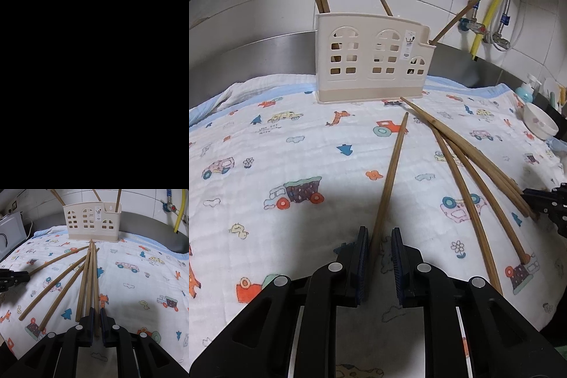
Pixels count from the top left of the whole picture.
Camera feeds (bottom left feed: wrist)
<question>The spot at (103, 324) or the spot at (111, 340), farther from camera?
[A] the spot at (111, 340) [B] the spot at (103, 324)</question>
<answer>B</answer>
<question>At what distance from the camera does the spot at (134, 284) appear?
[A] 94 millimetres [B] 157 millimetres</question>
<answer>B</answer>
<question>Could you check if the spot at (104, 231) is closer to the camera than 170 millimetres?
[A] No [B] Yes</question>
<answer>A</answer>
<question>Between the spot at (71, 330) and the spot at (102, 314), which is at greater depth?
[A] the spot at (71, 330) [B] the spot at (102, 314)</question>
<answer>B</answer>
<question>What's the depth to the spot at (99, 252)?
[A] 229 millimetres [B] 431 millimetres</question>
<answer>A</answer>
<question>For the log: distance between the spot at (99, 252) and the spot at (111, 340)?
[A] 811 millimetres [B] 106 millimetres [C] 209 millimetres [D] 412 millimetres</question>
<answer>C</answer>
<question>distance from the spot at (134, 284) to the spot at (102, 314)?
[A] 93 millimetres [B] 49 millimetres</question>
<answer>A</answer>
